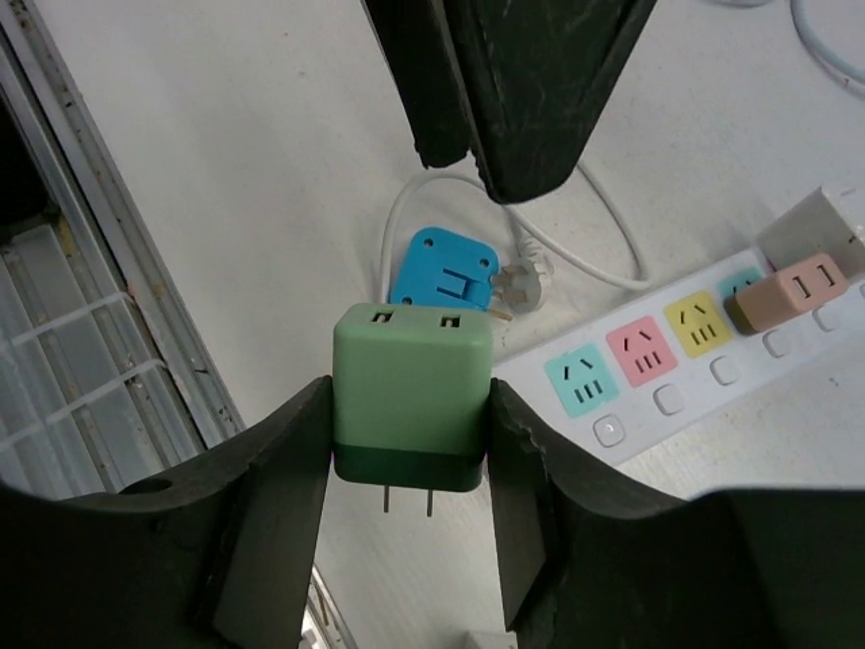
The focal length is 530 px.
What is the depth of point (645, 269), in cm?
34.8
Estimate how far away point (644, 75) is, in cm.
40.2
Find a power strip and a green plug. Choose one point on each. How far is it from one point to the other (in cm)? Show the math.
Power strip: pixel (626, 379), depth ≈ 29.8 cm
Green plug: pixel (412, 365), depth ≈ 12.8 cm
Offset in the image plane ≈ 11.5 cm
Depth offset = 29.8 − 12.8 = 17.0 cm
Total distance = √(offset in the image plane² + depth offset²) = √(11.5² + 17.0²) = 20.5 cm
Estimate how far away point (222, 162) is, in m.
0.334
